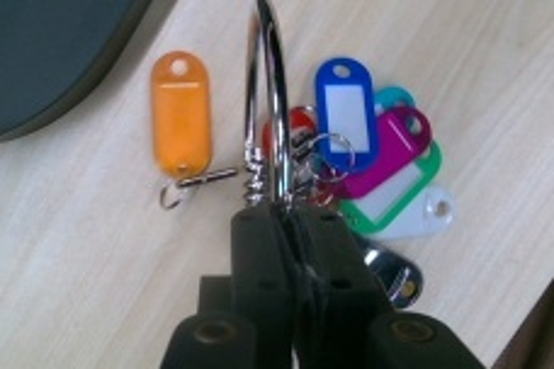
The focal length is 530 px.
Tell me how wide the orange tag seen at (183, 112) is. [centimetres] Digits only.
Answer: 2.2
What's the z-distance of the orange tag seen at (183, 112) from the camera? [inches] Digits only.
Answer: 7.9
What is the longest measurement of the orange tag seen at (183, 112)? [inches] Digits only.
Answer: 1.9
